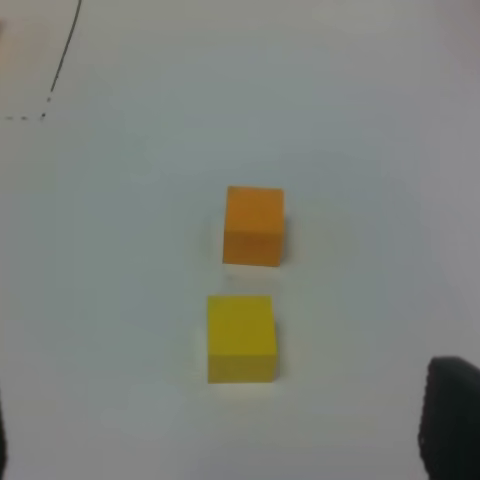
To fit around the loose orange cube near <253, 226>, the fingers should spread 4 centimeters.
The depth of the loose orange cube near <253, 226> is 40 centimeters.
